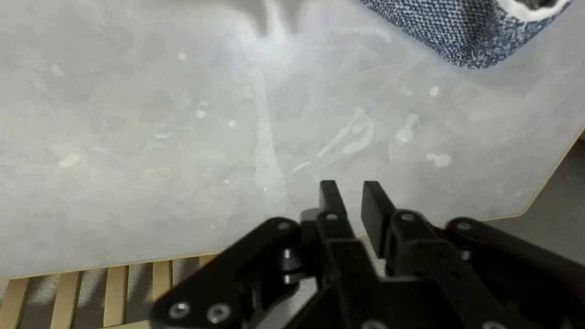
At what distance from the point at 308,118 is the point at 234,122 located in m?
0.07

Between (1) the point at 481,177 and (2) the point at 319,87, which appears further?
(1) the point at 481,177

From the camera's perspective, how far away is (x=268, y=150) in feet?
1.10

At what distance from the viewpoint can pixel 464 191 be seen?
0.43 metres

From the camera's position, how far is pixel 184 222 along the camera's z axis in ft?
1.27

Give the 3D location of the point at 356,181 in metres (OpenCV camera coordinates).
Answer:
(0.073, 0.017, 0.383)

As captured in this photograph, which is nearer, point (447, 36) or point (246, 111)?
point (447, 36)

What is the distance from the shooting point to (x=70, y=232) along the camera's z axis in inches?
14.71

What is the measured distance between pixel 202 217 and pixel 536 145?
39.8 centimetres

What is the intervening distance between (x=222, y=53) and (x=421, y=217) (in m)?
0.20

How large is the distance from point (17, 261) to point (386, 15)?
1.558 ft

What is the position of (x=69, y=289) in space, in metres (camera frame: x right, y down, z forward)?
(-0.282, 0.155, 0.424)

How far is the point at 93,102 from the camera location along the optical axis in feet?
0.91

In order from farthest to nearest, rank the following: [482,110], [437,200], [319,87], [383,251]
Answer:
[437,200], [482,110], [319,87], [383,251]

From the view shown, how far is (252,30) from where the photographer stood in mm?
258

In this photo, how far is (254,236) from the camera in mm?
114

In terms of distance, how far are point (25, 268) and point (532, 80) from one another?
60.1cm

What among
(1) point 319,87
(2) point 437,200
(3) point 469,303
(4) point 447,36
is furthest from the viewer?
(2) point 437,200

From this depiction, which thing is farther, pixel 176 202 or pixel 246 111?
pixel 176 202

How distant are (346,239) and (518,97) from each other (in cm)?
33.0

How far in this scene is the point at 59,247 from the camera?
38.8cm

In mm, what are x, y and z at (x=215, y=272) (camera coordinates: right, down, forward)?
(-22, 30, 96)

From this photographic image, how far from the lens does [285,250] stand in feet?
0.37
